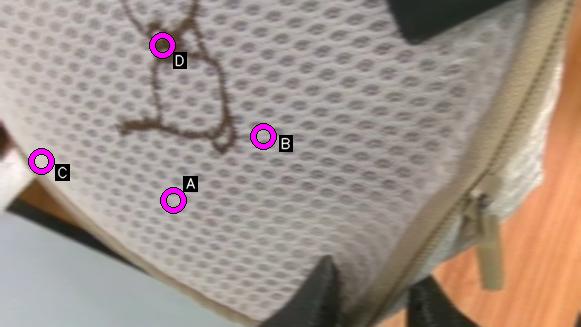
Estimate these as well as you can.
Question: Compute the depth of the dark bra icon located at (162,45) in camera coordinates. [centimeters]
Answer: 14.2 centimetres

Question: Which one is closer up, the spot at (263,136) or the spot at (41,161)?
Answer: the spot at (263,136)

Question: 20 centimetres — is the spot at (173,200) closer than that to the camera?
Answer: yes

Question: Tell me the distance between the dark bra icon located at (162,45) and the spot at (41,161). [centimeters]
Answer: 5.7 centimetres

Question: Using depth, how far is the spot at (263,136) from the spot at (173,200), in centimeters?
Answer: 3.4 centimetres

